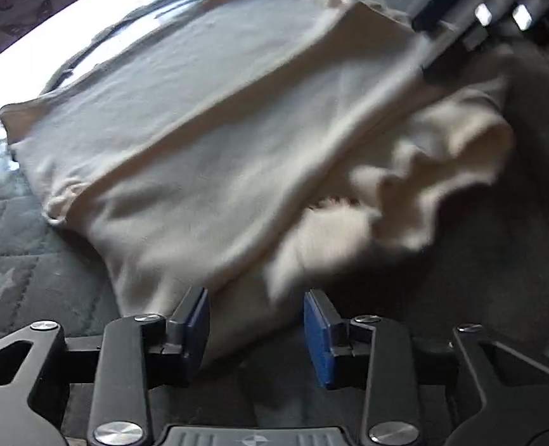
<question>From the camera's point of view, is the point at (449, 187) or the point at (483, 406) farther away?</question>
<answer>The point at (449, 187)</answer>
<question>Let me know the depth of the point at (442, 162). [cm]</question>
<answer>20.7 cm</answer>
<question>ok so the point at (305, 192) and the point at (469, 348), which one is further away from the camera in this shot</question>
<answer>The point at (305, 192)</answer>
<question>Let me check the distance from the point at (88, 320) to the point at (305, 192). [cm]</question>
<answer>12.3 cm</answer>
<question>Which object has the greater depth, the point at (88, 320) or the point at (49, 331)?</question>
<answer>The point at (88, 320)</answer>
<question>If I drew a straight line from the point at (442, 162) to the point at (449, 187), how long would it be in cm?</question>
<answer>1.8 cm</answer>
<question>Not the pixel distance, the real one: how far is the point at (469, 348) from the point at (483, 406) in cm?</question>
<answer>2.1 cm</answer>
